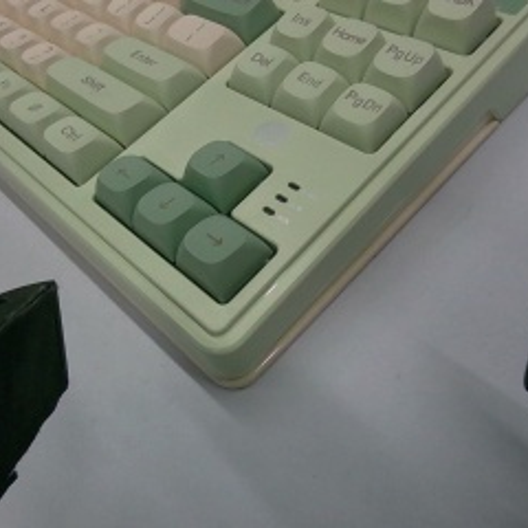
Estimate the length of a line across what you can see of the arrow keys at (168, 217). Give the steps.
True span: about 1.6 cm
Opposite edges: (147, 240), (191, 194)
Span in pixels = sqrt((191 - 147)^2 + (240 - 194)^2) = 64 px
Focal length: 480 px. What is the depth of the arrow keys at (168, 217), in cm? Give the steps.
Distance = focal length * true span / span in pixels = 480 * 1.6 / 64 = 12.0 cm
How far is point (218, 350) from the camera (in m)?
0.11
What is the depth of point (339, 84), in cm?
13.6
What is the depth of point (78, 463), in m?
0.12
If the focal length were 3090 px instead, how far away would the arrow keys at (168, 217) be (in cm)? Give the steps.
Distance = focal length * true span / span in pixels = 3090 * 1.6 / 64 = 77.2 cm
